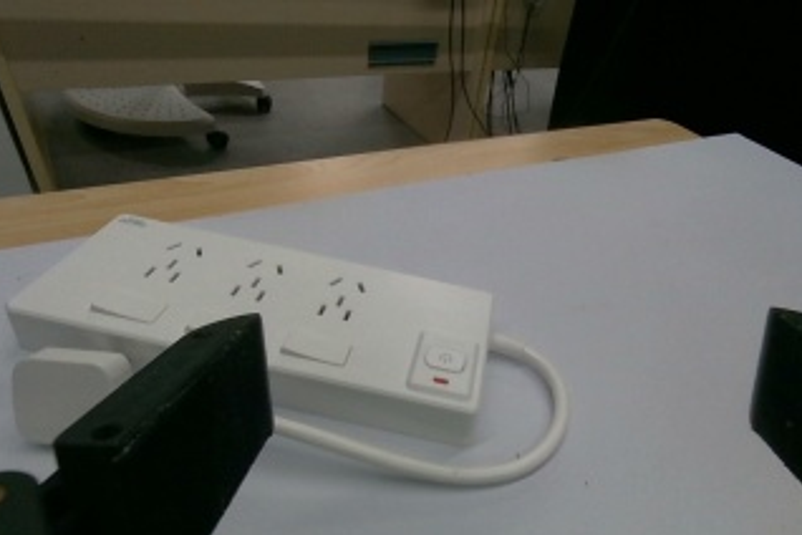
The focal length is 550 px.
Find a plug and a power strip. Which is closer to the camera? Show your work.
Plug: at (64, 384), depth ~ 20.6 cm
Power strip: at (291, 309), depth ~ 26.5 cm
Depths: 20.6 < 26.5
Answer: plug
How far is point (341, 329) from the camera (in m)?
0.261
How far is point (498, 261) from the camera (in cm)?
37.0
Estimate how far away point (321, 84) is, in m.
2.239
